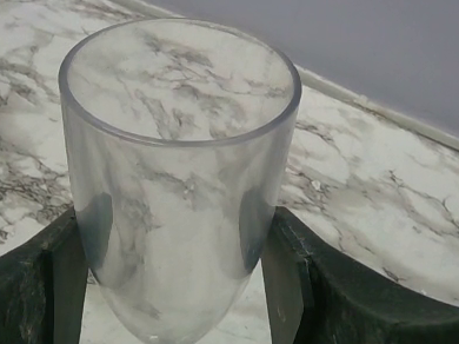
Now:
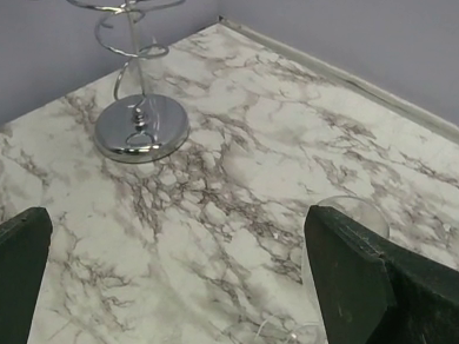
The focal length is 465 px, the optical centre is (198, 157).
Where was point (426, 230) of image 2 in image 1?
[293, 191]
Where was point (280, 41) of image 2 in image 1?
out of view
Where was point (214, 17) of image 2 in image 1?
out of view
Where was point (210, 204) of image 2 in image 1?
out of view
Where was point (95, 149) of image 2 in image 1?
out of view
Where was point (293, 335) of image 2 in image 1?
out of view
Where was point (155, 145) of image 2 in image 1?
out of view
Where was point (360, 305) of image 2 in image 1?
on the gripper
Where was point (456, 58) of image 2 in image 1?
out of view
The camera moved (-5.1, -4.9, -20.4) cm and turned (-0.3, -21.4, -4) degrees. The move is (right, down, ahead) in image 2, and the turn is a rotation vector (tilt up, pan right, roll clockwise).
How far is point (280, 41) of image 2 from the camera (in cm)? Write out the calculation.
Match in image 1: out of view, so can't triangulate
Depth ≈ 90.0 cm
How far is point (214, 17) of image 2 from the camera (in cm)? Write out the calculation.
Match in image 1: out of view, so can't triangulate
Depth ≈ 101.4 cm
